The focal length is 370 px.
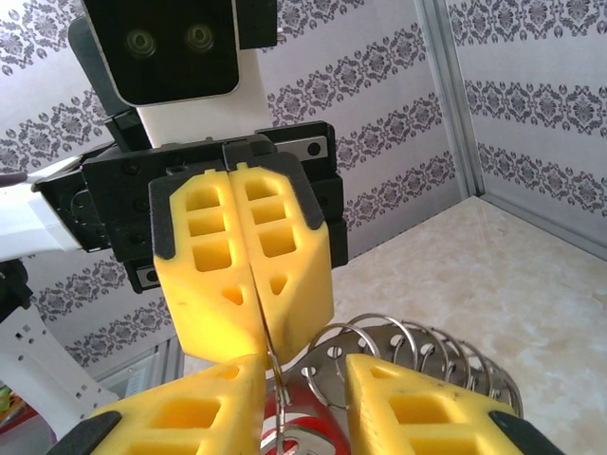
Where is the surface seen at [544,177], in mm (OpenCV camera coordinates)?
(417, -93, 640)

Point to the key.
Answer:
(311,440)

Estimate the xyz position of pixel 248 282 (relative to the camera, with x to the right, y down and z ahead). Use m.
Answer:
(-0.015, 0.014, 0.099)

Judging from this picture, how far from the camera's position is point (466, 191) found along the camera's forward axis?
852 millimetres

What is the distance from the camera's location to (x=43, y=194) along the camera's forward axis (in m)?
0.240

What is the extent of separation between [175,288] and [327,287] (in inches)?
1.72

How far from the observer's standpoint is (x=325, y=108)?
71.6 centimetres

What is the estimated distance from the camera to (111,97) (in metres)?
0.209

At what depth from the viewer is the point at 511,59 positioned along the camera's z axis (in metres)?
0.583

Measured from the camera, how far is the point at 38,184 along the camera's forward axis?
0.243 metres

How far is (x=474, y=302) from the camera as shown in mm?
577

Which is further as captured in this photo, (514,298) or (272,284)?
(514,298)

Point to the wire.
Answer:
(277, 368)

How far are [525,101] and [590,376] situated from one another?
417 millimetres

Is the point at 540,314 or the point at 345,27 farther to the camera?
the point at 345,27

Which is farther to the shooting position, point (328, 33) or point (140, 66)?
point (328, 33)

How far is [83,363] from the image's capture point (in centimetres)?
81.3

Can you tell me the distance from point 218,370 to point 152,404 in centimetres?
1.7

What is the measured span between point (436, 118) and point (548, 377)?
0.530 metres
